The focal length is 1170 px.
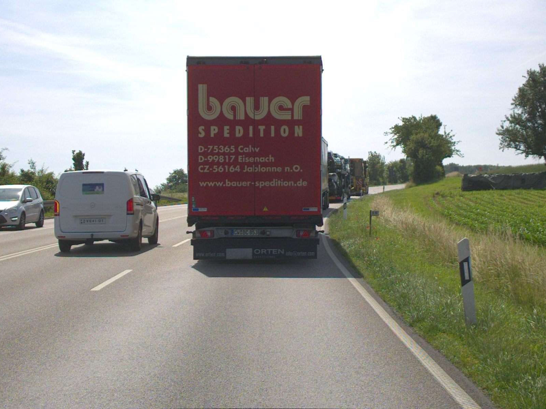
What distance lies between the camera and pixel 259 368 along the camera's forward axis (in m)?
9.87

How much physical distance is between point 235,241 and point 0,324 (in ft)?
37.7

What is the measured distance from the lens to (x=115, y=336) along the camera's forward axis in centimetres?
1179

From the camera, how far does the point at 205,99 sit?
21.6 m

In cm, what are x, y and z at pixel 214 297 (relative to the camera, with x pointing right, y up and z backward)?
(-80, -125, -1582)

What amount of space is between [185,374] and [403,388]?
1.78 metres

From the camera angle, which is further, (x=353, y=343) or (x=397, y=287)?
(x=397, y=287)

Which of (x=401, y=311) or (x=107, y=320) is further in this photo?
(x=401, y=311)

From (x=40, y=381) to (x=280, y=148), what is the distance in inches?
502

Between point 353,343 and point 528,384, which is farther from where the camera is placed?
point 353,343

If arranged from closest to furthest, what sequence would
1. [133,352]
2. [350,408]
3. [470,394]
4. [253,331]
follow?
[350,408] → [470,394] → [133,352] → [253,331]

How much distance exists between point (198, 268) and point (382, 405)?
13099 mm

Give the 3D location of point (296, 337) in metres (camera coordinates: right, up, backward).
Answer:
(0.23, -1.32, -11.63)

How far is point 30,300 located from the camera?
606 inches

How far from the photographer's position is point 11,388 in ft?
29.0

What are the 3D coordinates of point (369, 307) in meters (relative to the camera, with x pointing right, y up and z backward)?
(1.21, -1.28, -14.65)

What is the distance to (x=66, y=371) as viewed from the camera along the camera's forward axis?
379 inches

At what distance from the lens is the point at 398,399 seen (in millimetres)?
8536

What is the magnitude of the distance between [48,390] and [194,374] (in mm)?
1254

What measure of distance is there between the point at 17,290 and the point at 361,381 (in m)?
8.93

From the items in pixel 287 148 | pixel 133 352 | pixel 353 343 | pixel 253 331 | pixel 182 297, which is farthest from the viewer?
pixel 287 148

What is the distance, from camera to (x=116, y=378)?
915 centimetres

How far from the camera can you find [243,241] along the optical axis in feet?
78.8
